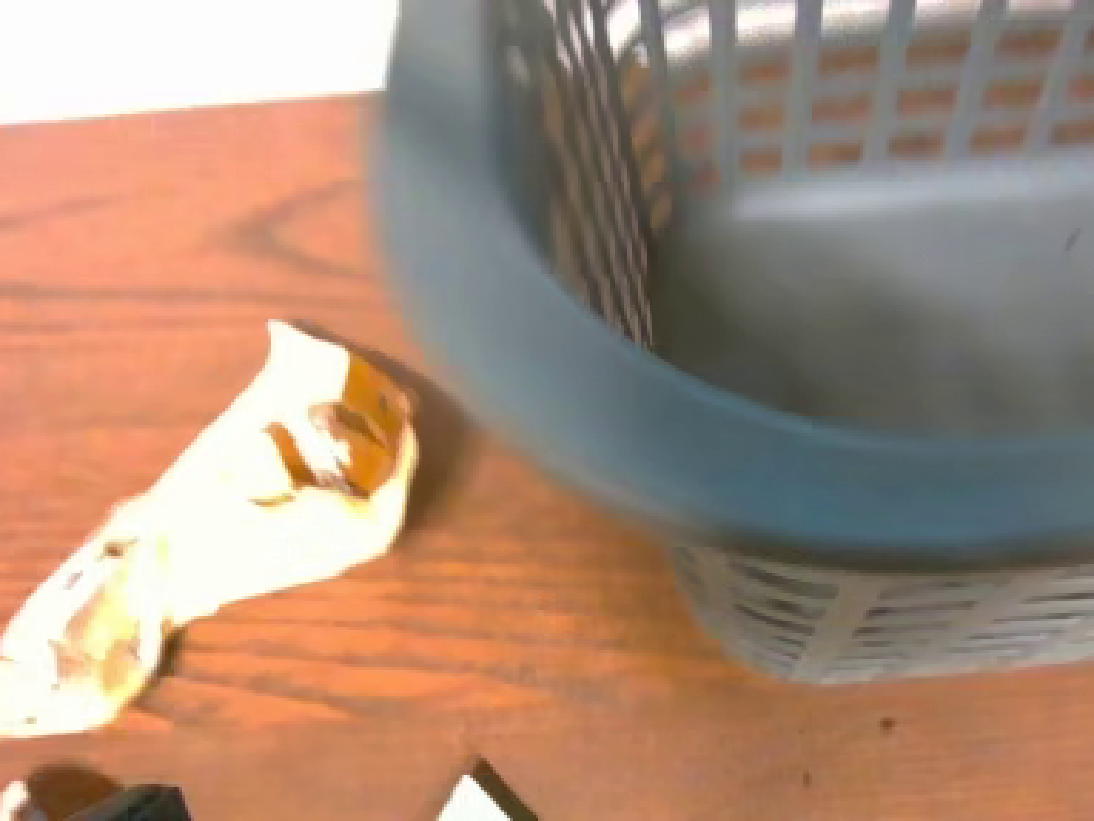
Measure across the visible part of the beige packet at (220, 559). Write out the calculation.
Actual size: about 18.4 cm
Edges: (68, 731), (384, 375)
Size in the image = sqrt((384 - 68)^2 + (731 - 375)^2) = 476 px
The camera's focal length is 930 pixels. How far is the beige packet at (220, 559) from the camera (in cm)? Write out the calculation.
Depth = focal length * actual size / size in the image = 930 * 18.4 / 476 = 35.9 cm
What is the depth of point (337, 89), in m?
0.51
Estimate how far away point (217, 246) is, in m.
0.47
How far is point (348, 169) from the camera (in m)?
0.49
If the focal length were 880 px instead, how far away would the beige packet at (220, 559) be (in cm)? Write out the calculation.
Depth = focal length * actual size / size in the image = 880 * 18.4 / 476 = 34.0 cm
